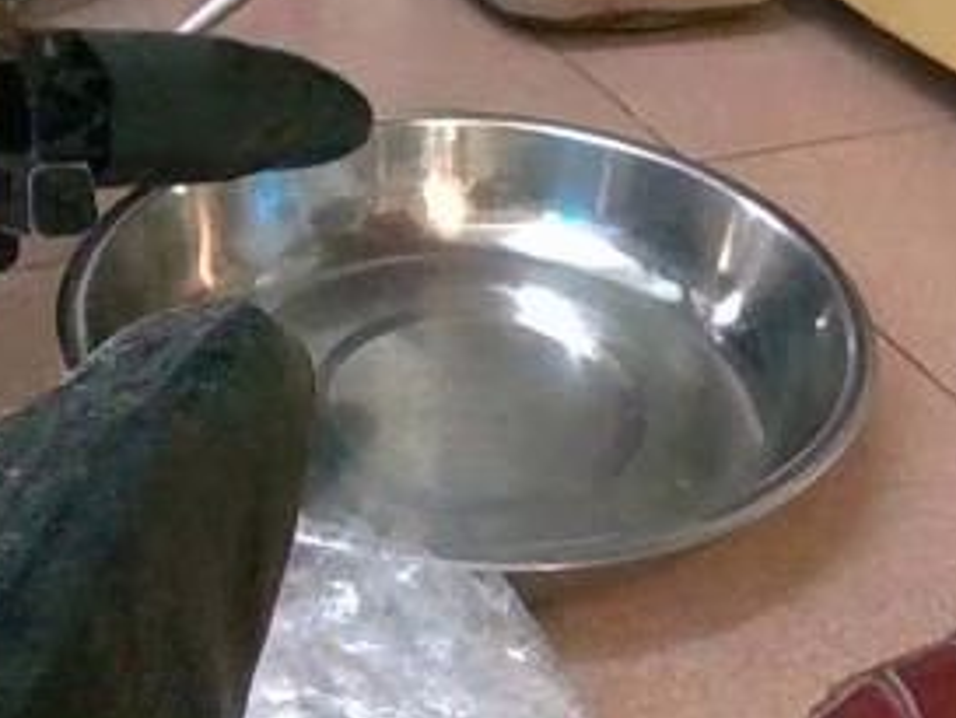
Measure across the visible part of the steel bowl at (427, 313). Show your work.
Physical span ≈ 15.4 cm
Endpoints: (118, 210), (839, 450)
Span in pixels = √((839 − 118)² + (450 − 210)²) = 760 px
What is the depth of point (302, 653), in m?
0.204
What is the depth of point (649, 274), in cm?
34.7
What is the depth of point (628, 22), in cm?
47.4
